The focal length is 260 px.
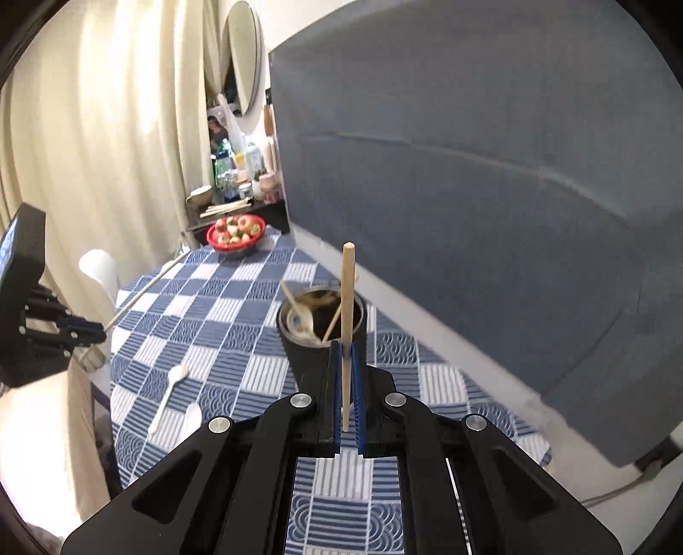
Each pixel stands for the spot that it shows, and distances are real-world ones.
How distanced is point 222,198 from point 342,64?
858 millimetres

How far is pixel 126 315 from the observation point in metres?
0.548

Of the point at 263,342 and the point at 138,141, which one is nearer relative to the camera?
the point at 263,342

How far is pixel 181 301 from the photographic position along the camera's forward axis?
58.8cm

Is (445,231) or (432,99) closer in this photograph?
(432,99)

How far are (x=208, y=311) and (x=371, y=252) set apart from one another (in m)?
0.396

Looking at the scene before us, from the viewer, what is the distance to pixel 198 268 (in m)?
0.708

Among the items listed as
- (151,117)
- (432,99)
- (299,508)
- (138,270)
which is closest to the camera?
(299,508)

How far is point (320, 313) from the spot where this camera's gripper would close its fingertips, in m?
0.223

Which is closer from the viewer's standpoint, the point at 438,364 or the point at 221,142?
the point at 438,364

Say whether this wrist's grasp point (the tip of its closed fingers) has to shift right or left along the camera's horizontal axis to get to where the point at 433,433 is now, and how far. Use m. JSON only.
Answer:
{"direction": "right", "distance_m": 0.023}

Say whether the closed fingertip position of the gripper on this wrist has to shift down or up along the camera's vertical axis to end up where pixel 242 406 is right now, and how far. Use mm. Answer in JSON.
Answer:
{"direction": "down", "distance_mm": 158}

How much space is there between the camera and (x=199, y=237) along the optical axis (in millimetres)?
795

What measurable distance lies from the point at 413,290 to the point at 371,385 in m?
0.445

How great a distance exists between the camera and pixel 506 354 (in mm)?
354

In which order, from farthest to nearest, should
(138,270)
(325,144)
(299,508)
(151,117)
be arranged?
(138,270) → (151,117) → (325,144) → (299,508)

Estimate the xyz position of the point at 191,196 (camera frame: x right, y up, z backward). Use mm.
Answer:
(-648, 382, -963)

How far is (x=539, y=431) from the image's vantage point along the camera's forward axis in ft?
0.905

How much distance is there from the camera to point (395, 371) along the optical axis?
41.1 cm

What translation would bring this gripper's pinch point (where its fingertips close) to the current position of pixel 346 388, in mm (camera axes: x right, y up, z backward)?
(2, -14, 8)

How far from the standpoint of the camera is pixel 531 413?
312 millimetres

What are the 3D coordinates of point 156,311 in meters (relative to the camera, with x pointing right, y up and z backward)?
(-0.478, -0.070, -0.560)

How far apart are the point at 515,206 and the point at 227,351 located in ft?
1.721

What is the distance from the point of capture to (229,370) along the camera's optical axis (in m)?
0.424

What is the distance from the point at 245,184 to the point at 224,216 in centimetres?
22.1

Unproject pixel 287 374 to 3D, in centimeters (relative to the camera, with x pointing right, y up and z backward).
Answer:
(-8.9, -15.1, -41.8)

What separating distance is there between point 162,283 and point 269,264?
1.156ft
